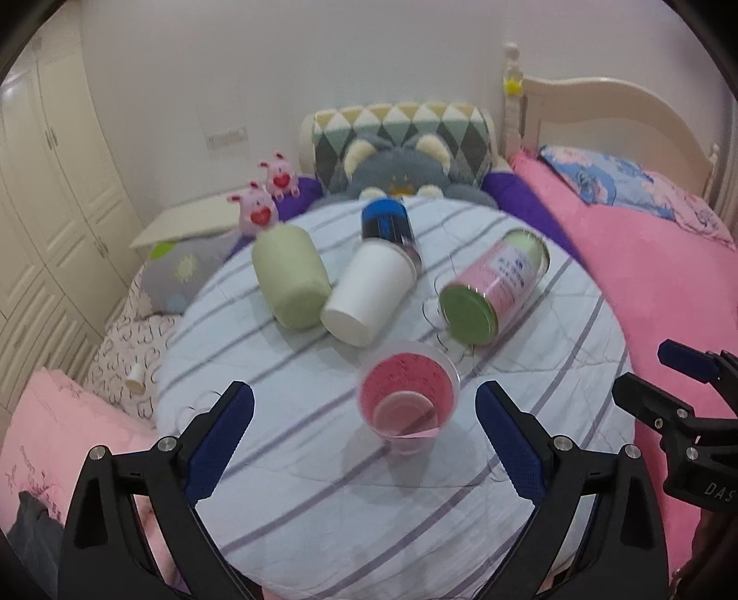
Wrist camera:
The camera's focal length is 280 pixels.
**Question:** Check: the point at (348, 537) nearer than 7.3 centimeters to camera? Answer in JSON.
**Answer:** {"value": false}

**Question:** Do you think the point at (180, 491) or the point at (156, 157) is closer to the camera? Answer in JSON.
**Answer:** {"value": "point at (180, 491)"}

**Question:** Please report the distance between the lens and the point at (492, 311). Give it in centimeters. Answer in JSON.
**Answer:** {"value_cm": 21.4}

**Question:** The point at (286, 535) vs the point at (557, 389): is the first one farther from the camera? Answer in JSON.
**Answer:** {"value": false}

**Question:** 10 centimeters — is the point at (508, 303) closer than that to the camera? Answer in JSON.
**Answer:** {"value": false}

**Question:** How long would a straight line from the point at (180, 491) to the point at (156, 157) be, in centimeters? Answer in JSON.
**Answer:** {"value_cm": 180.9}

**Question:** If you measured straight from the point at (557, 389) to the point at (508, 303) with a ruler, what would you get, in centimeters? Answer in JSON.
**Answer:** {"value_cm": 9.4}

